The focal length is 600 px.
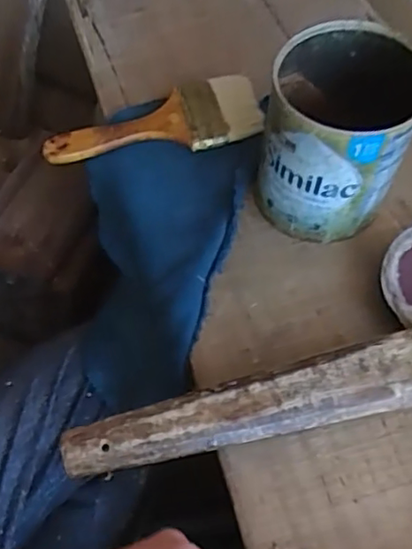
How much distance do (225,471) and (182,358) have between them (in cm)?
8.8

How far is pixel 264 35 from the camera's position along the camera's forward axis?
0.624 meters

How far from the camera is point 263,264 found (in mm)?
477

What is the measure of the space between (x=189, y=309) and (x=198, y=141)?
0.160m

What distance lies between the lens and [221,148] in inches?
21.05

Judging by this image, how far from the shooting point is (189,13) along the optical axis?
646 millimetres

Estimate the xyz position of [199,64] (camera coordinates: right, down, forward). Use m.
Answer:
(-0.011, -0.198, 0.615)

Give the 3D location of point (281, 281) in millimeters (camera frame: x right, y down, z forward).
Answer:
(55, 8, 469)

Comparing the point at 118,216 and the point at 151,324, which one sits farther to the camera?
the point at 118,216

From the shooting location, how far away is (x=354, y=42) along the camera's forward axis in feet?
1.499

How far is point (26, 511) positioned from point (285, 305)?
26.4cm

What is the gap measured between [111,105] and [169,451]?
13.56 inches

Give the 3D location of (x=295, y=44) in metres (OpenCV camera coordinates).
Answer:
(0.057, -0.153, 0.444)

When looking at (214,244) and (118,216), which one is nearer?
(214,244)

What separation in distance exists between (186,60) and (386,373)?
14.93 inches

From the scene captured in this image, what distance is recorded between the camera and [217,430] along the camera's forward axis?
364 millimetres

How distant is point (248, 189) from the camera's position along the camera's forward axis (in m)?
0.515

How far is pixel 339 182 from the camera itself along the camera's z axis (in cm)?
43.3

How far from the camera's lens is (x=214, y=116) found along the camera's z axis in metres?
0.532

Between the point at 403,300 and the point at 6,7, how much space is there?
73.8cm
